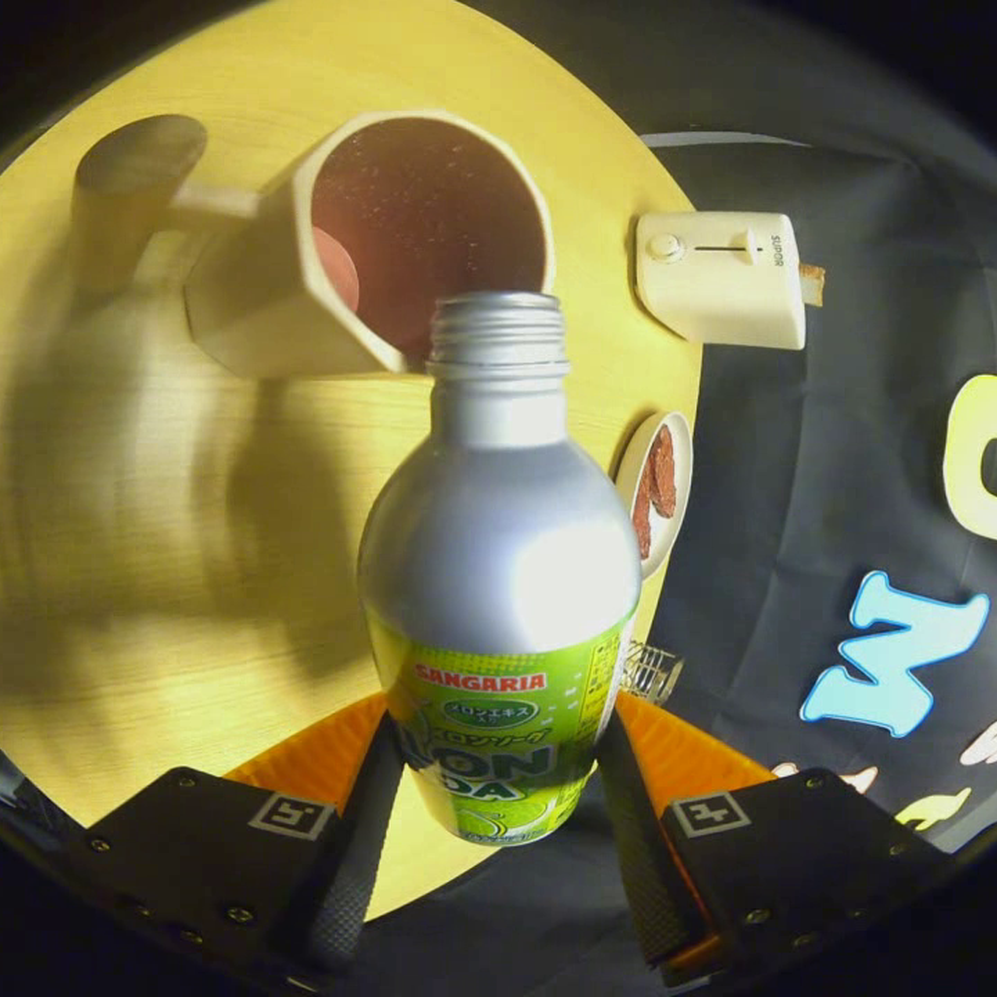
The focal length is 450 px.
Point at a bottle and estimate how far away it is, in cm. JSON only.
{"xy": [497, 554], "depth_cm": 7.8}
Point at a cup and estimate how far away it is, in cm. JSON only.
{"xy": [380, 249], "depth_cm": 16.3}
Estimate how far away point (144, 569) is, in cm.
14.9
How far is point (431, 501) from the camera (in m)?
0.083
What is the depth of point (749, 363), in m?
0.626
